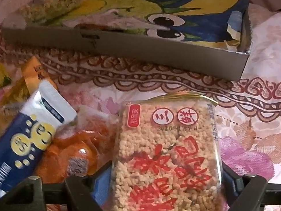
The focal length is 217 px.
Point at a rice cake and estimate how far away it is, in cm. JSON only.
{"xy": [166, 162], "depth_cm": 12.4}
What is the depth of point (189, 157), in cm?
12.6
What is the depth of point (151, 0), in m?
0.358
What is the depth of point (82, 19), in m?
0.296
